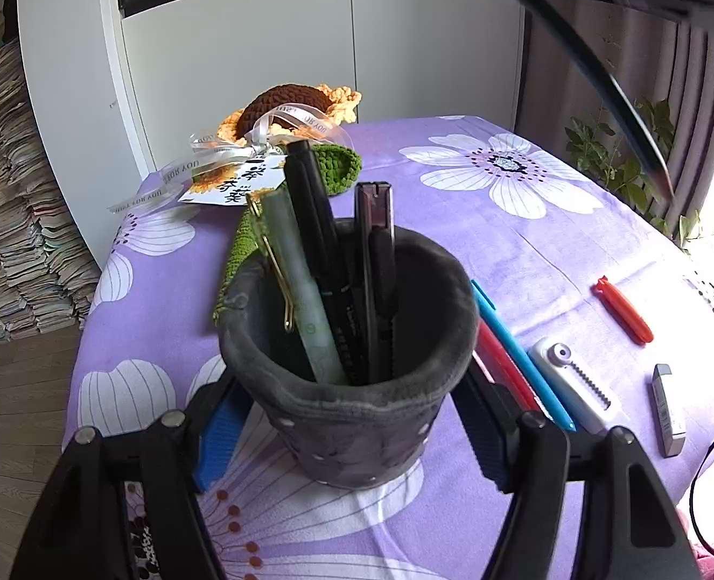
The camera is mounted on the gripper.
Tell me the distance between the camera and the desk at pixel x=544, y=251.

Around 9.7 inches

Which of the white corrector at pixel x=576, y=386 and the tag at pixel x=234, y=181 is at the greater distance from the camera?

The tag

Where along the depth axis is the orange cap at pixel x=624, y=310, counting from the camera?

Around 7.3 inches

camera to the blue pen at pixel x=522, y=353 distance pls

Around 6.7 inches

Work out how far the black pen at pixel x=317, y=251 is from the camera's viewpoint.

Around 3.7 inches

